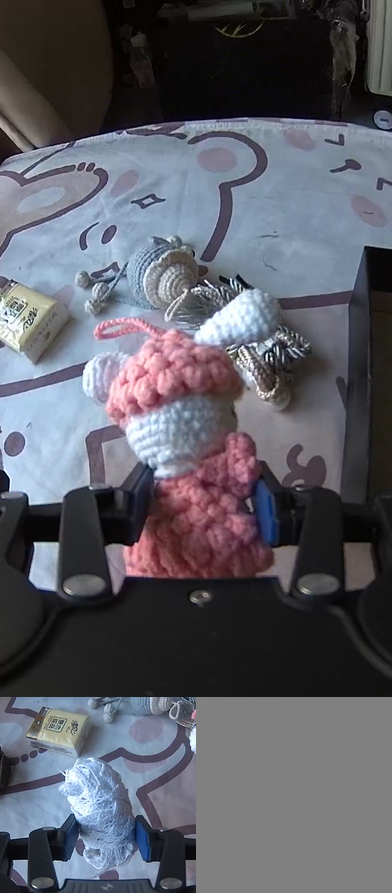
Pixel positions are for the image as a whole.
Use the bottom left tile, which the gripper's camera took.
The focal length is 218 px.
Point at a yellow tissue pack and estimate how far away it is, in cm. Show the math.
Pixel: (59, 730)
Edges: (52, 751), (63, 710)
Size in pixels = sqrt((63 - 52)^2 + (751 - 710)^2) = 42 px
Physical size: about 5.6 cm
Distance from the camera = focal length * physical size / size in pixels = 218 * 5.6 / 42 = 29.1 cm
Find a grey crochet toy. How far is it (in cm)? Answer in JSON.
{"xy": [148, 697], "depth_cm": 26.4}
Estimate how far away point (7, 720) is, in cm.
31.6
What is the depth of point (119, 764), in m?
0.271
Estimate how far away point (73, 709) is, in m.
0.312
